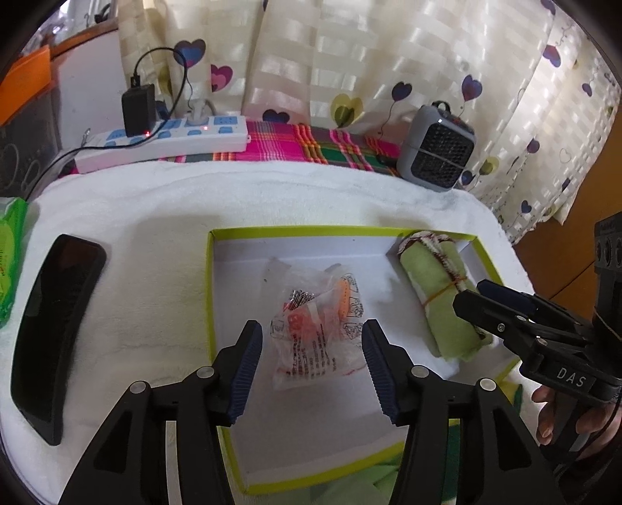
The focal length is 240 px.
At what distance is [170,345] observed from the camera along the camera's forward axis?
0.127 meters

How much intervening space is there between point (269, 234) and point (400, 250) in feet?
0.371

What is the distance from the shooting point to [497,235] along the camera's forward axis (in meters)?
0.331

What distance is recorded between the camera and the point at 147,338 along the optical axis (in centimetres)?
12.3

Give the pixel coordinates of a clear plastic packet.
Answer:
(317, 333)

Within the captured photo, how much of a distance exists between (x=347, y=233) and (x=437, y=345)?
0.115 metres

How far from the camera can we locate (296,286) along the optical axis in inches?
5.52

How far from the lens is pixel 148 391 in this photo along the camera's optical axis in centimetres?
6.1

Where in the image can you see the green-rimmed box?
[212, 303]

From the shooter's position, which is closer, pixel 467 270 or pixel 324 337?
pixel 324 337

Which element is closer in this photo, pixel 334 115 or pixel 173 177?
pixel 173 177

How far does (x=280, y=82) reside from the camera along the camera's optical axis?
0.938 ft

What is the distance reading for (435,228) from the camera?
0.275 meters

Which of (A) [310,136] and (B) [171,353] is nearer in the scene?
(B) [171,353]

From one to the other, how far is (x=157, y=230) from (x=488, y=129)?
612 millimetres

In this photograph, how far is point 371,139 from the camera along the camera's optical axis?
1.353 ft

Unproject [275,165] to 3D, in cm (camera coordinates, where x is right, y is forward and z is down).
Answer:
(-4.1, 26.5, -11.6)

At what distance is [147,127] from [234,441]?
347mm

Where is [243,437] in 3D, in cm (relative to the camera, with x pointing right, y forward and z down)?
(-3.8, 10.6, 9.9)

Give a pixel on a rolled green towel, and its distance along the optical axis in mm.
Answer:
(439,299), 163 mm
